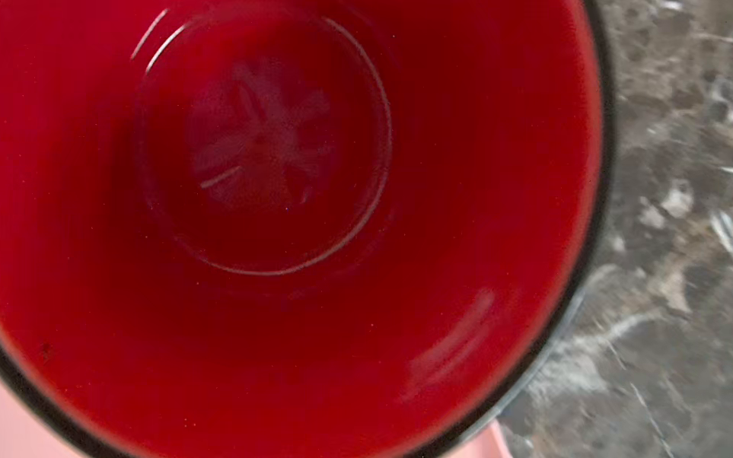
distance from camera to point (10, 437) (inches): 6.3
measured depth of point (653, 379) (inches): 9.7
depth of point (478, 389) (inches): 2.9
